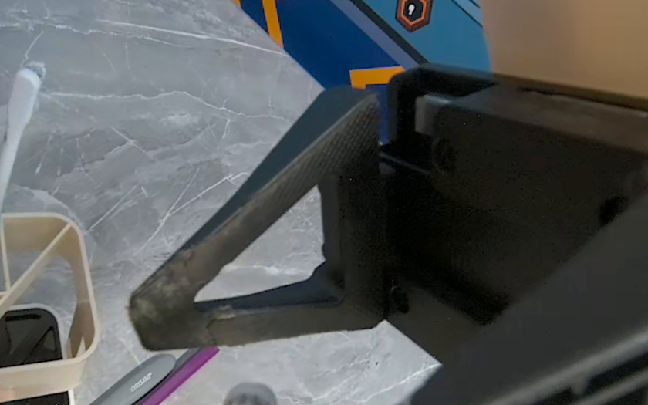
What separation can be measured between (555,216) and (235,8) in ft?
2.08

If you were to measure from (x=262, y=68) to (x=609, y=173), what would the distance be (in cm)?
56.5

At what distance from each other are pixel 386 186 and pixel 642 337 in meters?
0.08

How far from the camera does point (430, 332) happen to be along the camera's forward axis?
0.477 ft

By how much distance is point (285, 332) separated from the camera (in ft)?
0.47

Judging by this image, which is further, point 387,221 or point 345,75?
point 345,75

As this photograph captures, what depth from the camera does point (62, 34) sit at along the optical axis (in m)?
0.50

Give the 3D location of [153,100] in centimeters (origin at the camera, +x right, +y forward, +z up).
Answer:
(-17.1, 51.0, 9.2)

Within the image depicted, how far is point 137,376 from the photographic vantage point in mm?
336

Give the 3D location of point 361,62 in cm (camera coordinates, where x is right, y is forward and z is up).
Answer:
(4.3, 72.4, 16.6)

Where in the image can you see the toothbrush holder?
[84,338]

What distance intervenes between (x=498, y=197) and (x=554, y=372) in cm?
5.3

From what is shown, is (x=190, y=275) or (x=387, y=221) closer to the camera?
(x=190, y=275)

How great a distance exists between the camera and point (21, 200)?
0.37m

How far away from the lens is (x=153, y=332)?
11.7 centimetres

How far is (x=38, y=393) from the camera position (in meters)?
0.22

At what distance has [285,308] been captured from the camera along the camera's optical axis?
141mm

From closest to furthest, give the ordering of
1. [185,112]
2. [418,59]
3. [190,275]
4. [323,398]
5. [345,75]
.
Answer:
[190,275]
[323,398]
[185,112]
[418,59]
[345,75]
